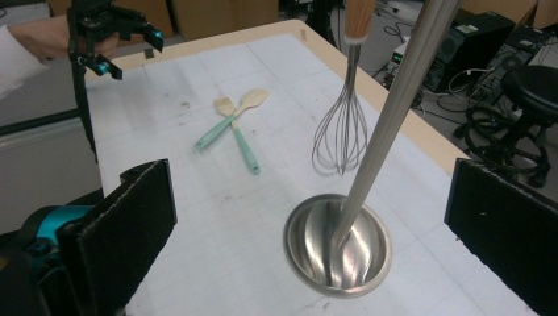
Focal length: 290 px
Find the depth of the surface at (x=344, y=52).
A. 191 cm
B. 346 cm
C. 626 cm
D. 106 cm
A
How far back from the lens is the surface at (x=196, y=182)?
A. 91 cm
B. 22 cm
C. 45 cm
C
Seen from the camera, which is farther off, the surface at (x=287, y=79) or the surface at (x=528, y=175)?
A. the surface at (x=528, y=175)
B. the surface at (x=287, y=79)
A
